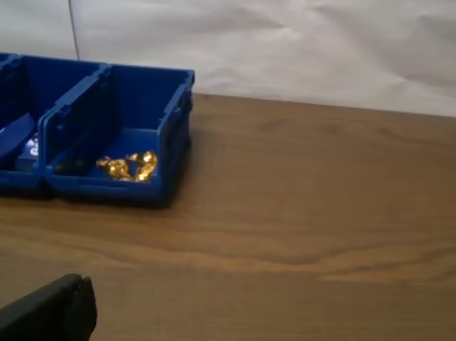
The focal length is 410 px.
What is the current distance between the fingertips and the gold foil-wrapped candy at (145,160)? about 35.2 cm
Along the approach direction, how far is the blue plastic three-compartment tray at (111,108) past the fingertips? about 34.7 cm
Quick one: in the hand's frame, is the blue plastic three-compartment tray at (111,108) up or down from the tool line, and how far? down: 9.7 cm
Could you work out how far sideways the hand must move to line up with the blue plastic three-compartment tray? left: 20.4 cm
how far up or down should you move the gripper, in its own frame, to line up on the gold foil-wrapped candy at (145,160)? down: 13.0 cm
